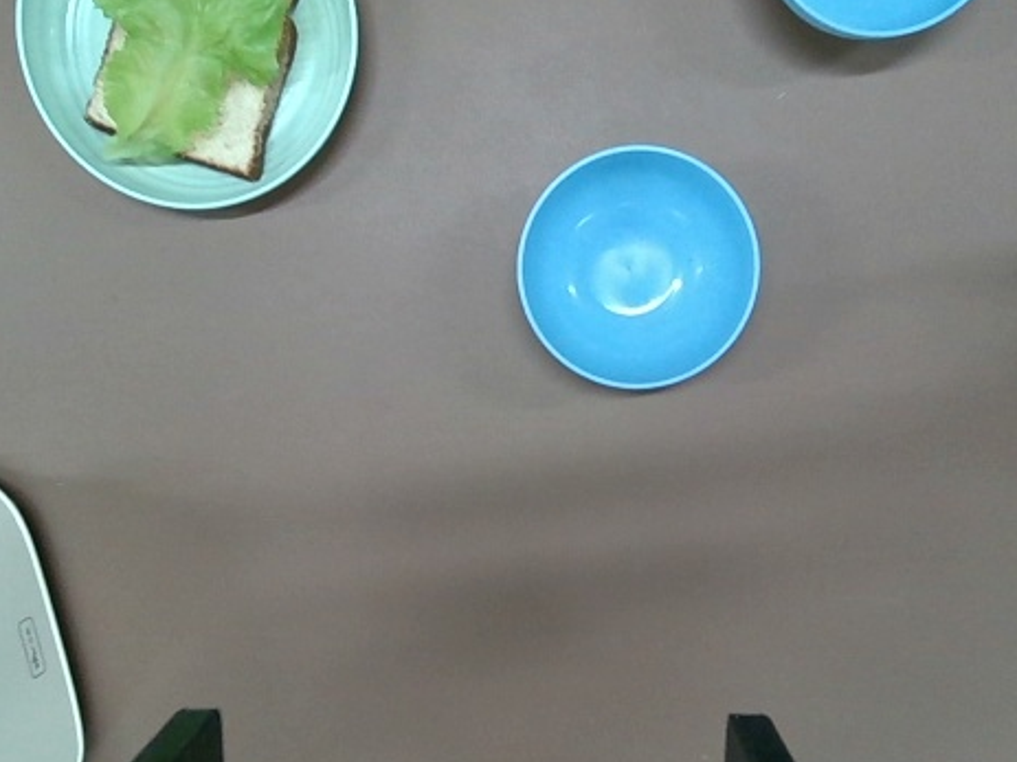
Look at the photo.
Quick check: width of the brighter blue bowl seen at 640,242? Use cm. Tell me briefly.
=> The brighter blue bowl seen at 640,242 measures 13.5 centimeters across.
